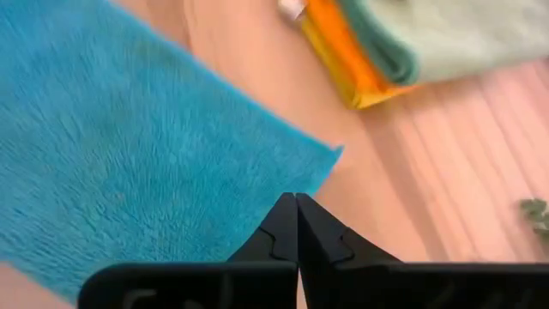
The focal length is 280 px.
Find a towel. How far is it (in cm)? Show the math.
Position in the image: (151, 163)
Endpoints: (39, 283), (186, 53)
Apparent span = sqrt((186 - 39)^2 + (283 - 53)^2) = 273 px
True span: about 15.5 cm
Distance from the camera = focal length * true span / apparent span = 280 * 15.5 / 273 = 15.9 cm
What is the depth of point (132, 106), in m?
0.173
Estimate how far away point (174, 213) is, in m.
0.161
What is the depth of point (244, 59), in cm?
20.7
